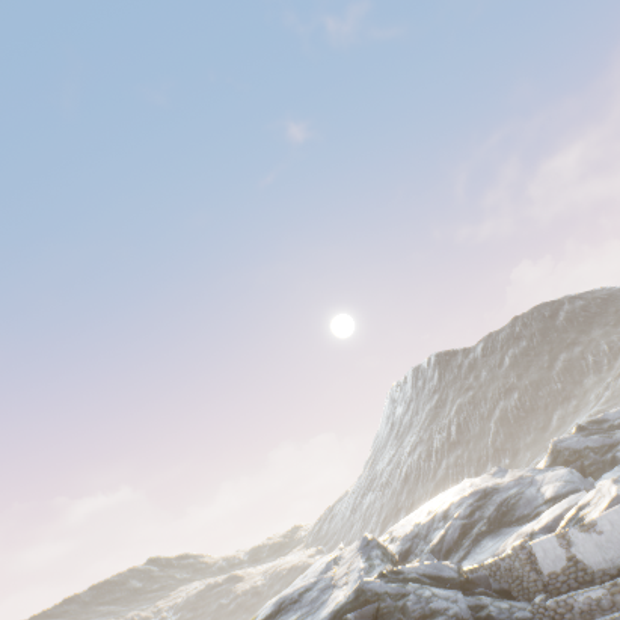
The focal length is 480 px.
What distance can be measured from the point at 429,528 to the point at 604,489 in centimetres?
1248

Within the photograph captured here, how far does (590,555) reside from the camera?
18.5 m

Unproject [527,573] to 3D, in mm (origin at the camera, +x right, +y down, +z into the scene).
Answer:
(9559, 11405, 20209)

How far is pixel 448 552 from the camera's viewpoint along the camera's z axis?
2906 cm

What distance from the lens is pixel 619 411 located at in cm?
3899

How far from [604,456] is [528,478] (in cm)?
727

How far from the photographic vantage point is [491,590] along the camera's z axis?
2141 cm

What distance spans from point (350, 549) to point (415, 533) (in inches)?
220

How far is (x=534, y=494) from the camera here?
3141 centimetres

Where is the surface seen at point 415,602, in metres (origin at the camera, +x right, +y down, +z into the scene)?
(4.61, 12.15, 20.21)

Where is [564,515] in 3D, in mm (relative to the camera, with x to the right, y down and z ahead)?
(14463, 11492, 25711)

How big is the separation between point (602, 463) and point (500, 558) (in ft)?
64.0

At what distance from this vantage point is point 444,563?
904 inches

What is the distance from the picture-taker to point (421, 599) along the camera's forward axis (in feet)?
66.8

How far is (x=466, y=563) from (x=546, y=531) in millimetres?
4846

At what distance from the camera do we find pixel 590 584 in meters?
18.4

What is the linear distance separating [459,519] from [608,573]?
13401 mm

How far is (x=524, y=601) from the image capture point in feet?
68.1
